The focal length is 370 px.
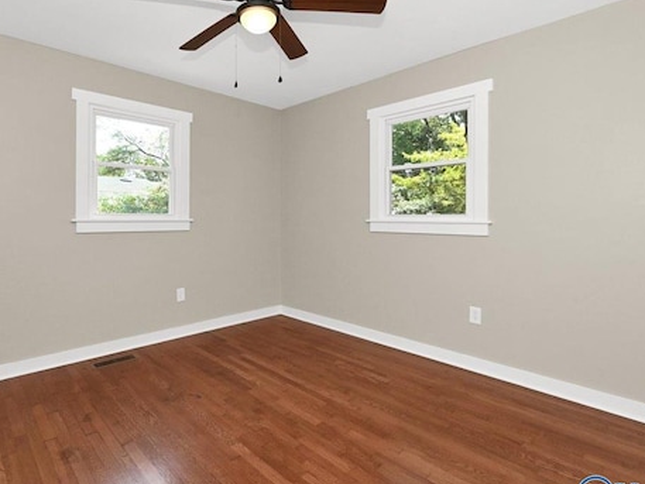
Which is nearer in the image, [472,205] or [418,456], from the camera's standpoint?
[418,456]

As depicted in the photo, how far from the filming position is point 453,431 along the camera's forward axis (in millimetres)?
2311

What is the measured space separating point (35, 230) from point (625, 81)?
4.28m

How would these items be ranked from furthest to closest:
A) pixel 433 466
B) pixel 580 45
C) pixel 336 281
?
pixel 336 281, pixel 580 45, pixel 433 466

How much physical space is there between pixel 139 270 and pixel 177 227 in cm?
57

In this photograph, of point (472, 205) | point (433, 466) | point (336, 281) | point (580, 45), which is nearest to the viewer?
point (433, 466)

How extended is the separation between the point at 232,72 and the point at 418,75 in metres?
1.72

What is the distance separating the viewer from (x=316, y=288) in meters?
4.37

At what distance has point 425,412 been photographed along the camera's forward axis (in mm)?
2500

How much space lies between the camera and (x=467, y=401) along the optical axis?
106 inches

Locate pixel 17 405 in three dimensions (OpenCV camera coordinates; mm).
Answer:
(-1978, 1062, 2190)

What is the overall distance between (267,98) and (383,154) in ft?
4.99

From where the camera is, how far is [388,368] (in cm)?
317

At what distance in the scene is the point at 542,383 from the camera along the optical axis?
295 centimetres

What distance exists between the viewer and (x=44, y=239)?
273cm

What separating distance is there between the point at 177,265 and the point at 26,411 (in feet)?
5.82

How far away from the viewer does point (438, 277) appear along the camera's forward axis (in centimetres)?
343

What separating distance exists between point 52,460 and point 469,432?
224 centimetres

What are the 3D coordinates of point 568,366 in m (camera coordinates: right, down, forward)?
(1.65, 0.84, 2.86)

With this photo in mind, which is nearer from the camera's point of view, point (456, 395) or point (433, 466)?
point (433, 466)

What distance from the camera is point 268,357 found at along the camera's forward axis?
129 inches

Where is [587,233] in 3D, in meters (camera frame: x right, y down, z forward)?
(1.73, -0.07, 2.76)

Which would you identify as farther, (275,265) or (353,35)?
(275,265)
